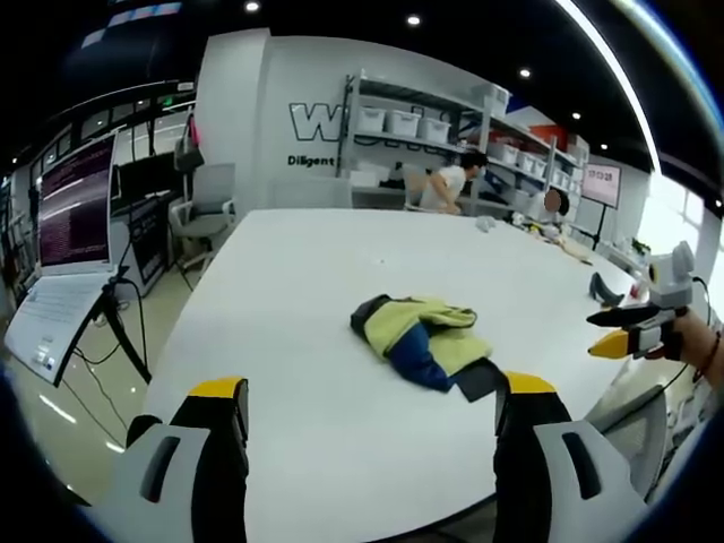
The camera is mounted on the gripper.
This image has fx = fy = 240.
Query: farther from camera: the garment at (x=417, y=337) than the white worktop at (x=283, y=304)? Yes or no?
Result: no
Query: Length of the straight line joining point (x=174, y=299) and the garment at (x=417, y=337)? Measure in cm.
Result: 198.4 centimetres
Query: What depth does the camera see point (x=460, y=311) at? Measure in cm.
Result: 42.1 centimetres
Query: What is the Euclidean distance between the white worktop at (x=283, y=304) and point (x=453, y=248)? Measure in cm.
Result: 63.2 centimetres
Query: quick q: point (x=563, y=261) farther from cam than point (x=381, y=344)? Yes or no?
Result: yes
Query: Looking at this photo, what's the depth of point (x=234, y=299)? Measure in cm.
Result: 44.3 centimetres
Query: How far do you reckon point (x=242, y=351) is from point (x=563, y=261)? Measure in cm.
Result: 132.7 centimetres
